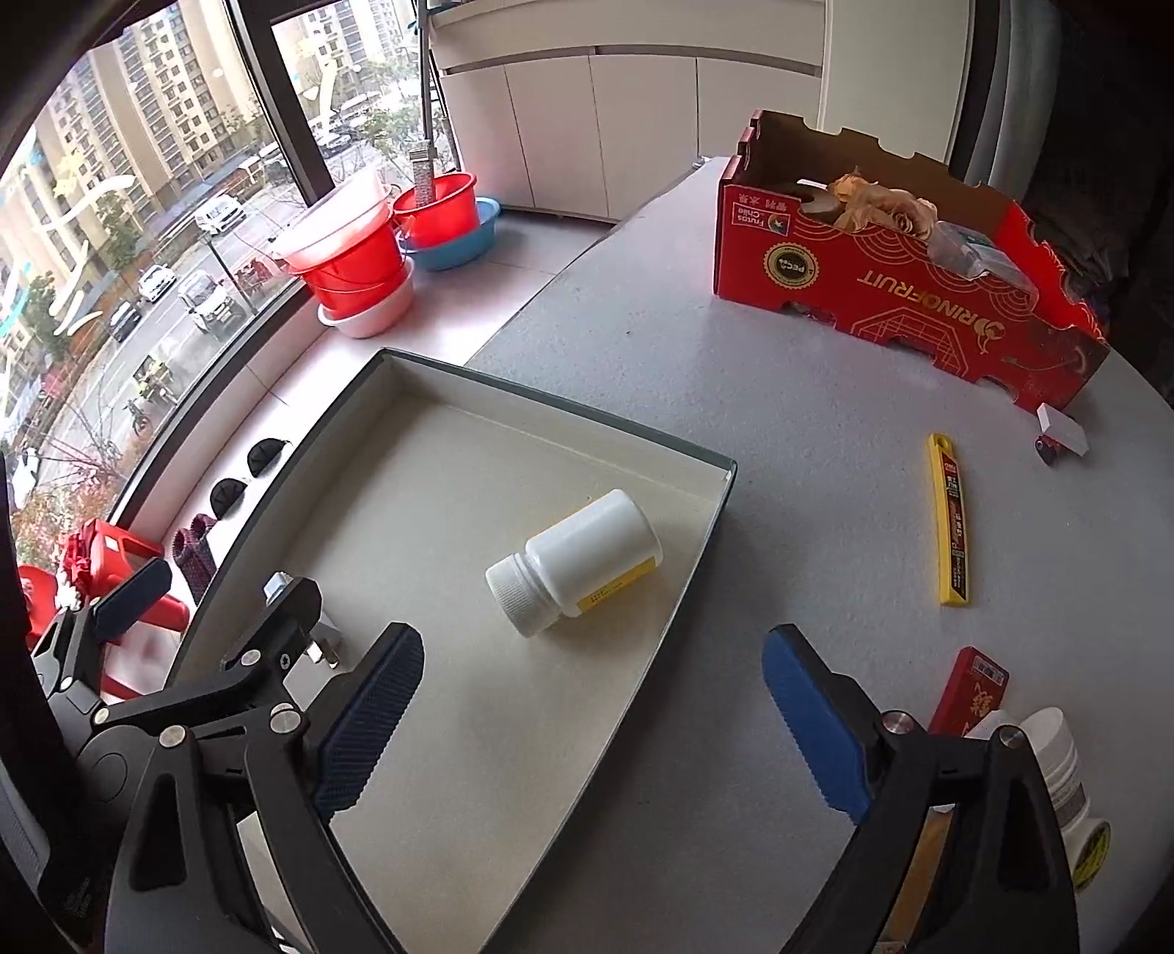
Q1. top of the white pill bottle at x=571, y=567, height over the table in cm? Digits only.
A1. 4.1

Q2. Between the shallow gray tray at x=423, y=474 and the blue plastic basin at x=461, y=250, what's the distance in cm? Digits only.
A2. 129.0

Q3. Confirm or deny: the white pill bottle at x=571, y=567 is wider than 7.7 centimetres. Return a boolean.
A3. false

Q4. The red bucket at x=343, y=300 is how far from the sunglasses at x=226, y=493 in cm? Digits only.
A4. 64.5

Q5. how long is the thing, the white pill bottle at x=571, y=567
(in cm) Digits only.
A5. 6.2

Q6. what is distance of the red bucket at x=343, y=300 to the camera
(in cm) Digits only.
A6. 102.4

